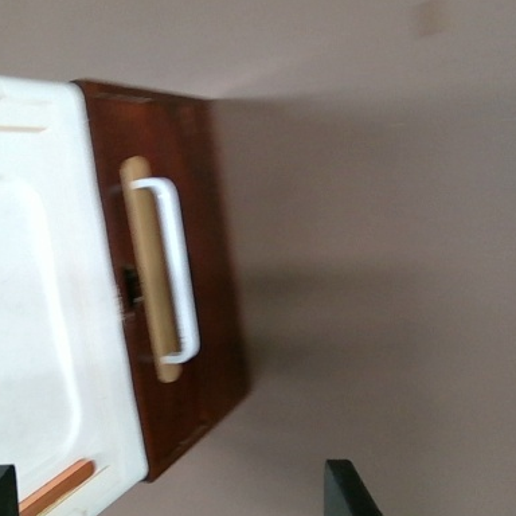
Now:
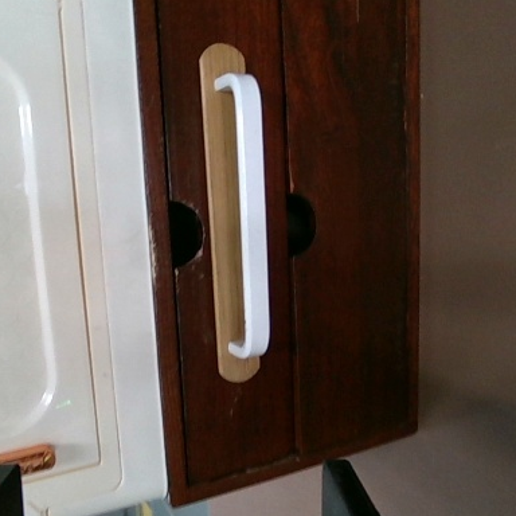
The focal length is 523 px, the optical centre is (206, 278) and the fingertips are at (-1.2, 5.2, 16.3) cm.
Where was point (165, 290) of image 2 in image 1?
[129, 328]
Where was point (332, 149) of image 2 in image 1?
[190, 217]
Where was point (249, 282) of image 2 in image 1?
[185, 310]
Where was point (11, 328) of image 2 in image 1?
[48, 378]
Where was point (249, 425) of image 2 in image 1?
[177, 411]
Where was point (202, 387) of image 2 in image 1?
[152, 391]
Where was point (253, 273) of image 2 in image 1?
[184, 304]
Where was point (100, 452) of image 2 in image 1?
[109, 456]
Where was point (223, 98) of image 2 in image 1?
[140, 193]
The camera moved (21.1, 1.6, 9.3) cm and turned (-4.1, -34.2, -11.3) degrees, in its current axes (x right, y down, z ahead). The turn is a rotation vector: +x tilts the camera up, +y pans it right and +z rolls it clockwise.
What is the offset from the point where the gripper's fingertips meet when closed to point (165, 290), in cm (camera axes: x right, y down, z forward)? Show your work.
Match in image 1: (129, 328)
Lens distortion: small
Corrected for the turn = (129, 328) rotated by (4.1, 34.2, 11.3) degrees = (451, 308)
Disparity in x = 451 - 165 = 286 px
Pixels from centre = 451 - 206 = 245 px
Depth = (focal length * move right - pixels from centre * move ahead) / disparity = (523 * 21.1 - 245 * 9.3) / 286 = (11035.3 - 2278.5) / 286 = 8756.8 / 286 = 30.6 cm
Right of the camera = (x - centre x) * depth / focal length = (165 - 206) * 30.6 / 523 = -2.4 cm
Down from the camera = (y - centre y) * depth / focal length = (290 - 278) * 30.6 / 523 = 0.7 cm
From the fingertips = (right, down, depth) - fingertips = (-2.4, 0.7, 30.6) - (-1.2, 5.2, 16.3) = (-1.2, -4.5, 14.3) cm
Between the fingers? no
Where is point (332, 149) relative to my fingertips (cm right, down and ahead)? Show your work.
Match in image 1: (190, 217)
Lens distortion: small
Corrected for the turn = (190, 217) rotated by (4.1, 34.2, 11.3) degrees = (559, 196)
Disparity in x = 559 - 332 = 227 px
Pixels from centre = 559 - 206 = 353 px
Depth = (focal length * move right - pixels from centre * move ahead) / disparity = (523 * 21.1 - 353 * 9.3) / 227 = (11035.3 - 3282.9) / 227 = 7752.4 / 227 = 34.2 cm
Right of the camera = (x - centre x) * depth / focal length = (332 - 206) * 34.2 / 523 = 8.2 cm
Down from the camera = (y - centre y) * depth / focal length = (149 - 278) * 34.2 / 523 = -8.4 cm
From the fingertips = (right, down, depth) - fingertips = (8.2, -8.4, 34.2) - (-1.2, 5.2, 16.3) = (9.4, -13.6, 17.9) cm
Between the fingers? no
